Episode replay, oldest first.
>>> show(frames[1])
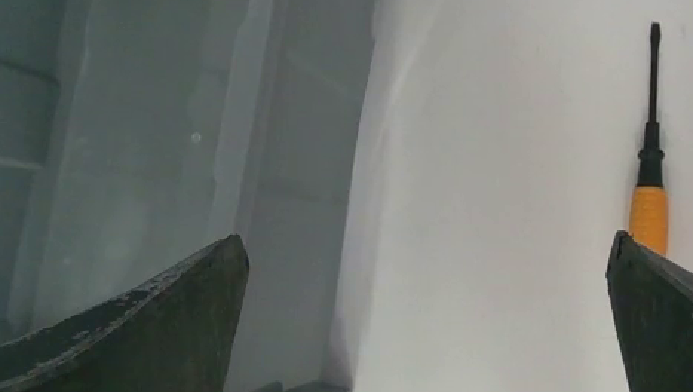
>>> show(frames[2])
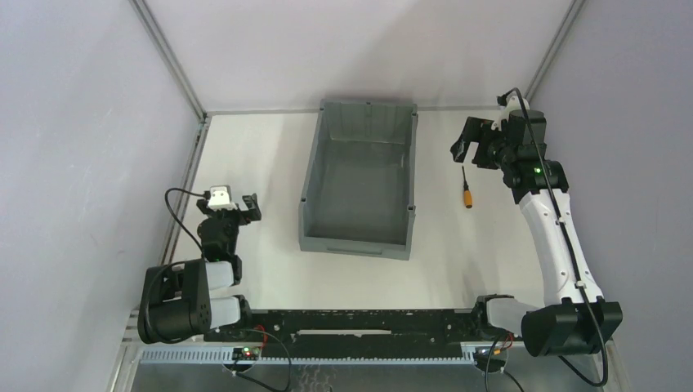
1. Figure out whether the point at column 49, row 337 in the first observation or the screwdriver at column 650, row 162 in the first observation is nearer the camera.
point at column 49, row 337 in the first observation
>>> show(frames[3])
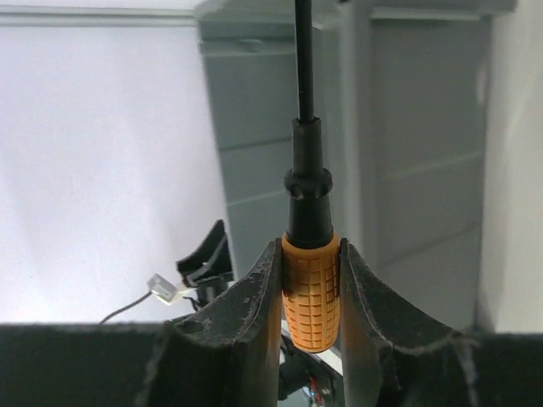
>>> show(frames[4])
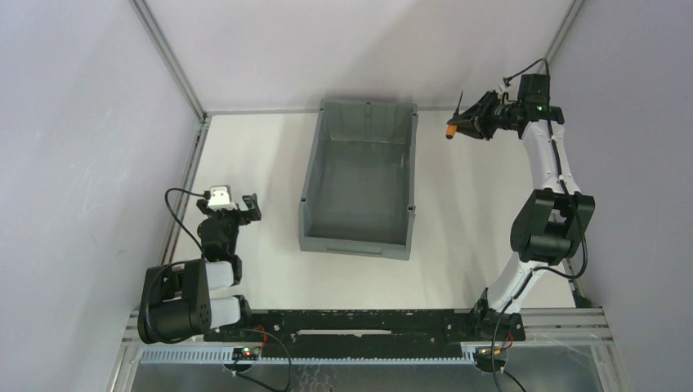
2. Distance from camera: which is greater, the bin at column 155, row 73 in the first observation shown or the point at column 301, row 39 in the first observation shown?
bin at column 155, row 73 in the first observation shown
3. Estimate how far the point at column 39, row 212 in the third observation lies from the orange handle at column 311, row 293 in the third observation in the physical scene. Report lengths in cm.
87.5
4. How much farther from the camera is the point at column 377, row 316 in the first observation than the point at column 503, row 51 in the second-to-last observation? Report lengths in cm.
13.4
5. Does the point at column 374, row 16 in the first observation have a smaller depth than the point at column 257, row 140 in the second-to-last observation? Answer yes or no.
Yes
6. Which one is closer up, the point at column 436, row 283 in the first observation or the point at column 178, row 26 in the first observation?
point at column 436, row 283 in the first observation
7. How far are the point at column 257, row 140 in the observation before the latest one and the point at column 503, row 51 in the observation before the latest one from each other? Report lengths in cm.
30.2
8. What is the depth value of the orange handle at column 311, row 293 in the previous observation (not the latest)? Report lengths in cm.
13.5
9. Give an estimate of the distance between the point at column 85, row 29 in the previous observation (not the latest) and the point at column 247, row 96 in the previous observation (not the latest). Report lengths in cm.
54.0
